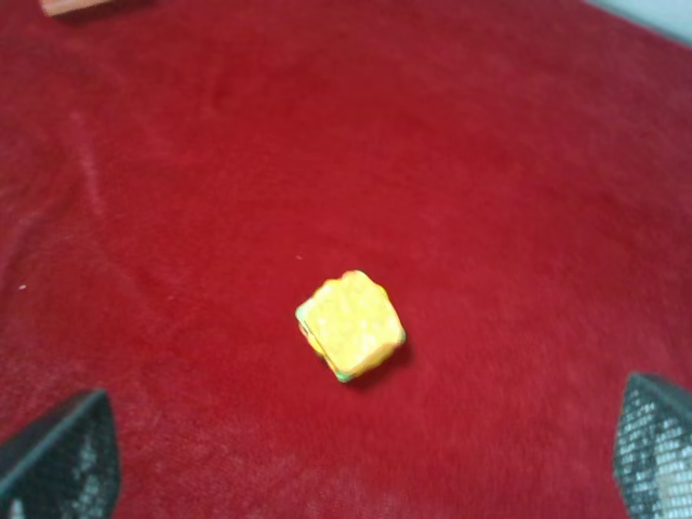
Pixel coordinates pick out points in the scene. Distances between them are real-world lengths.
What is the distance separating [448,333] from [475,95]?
0.602ft

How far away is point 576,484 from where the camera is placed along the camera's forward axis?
420mm

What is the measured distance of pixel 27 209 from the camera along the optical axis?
1.383 ft

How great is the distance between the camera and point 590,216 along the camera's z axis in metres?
0.475

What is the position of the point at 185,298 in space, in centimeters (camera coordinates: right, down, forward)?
(-10.2, 2.3, 41.8)

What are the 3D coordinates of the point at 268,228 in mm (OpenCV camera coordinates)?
(-51, -24, 439)

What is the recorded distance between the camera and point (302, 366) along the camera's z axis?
416 mm

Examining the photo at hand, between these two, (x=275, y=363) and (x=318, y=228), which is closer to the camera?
(x=275, y=363)

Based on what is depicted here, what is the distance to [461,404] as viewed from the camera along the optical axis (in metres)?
0.424

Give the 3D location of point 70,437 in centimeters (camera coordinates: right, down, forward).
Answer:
(-4.2, 2.6, 10.0)

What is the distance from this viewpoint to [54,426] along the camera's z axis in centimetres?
10.1

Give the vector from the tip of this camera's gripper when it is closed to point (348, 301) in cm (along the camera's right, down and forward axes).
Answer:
(-0.2, -0.8, 28.3)

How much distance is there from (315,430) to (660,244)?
282 millimetres

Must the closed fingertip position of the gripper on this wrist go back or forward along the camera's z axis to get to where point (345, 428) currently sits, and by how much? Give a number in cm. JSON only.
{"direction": "forward", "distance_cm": 29.0}

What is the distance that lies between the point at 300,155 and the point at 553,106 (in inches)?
7.79

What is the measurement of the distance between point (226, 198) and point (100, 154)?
0.088m

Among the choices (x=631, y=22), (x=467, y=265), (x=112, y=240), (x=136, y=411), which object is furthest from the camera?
(x=631, y=22)

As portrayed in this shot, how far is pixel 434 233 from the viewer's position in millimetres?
455

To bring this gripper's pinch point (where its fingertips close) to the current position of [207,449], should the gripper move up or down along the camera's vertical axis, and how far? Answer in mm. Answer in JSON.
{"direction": "down", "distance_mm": 81}

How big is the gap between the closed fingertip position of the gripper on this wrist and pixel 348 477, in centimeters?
30.0

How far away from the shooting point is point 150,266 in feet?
1.382

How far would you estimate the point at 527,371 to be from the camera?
43.6 cm

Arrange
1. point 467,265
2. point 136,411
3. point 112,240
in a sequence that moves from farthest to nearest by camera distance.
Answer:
1. point 467,265
2. point 112,240
3. point 136,411

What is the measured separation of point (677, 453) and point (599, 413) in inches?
14.20

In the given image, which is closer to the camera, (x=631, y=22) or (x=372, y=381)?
(x=372, y=381)

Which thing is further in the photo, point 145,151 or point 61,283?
point 145,151
